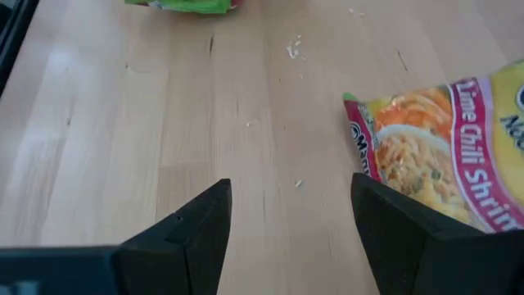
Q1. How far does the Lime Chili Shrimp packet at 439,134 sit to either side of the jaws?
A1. 87mm to the right.

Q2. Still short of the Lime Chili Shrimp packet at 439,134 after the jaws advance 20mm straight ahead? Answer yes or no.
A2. Yes.

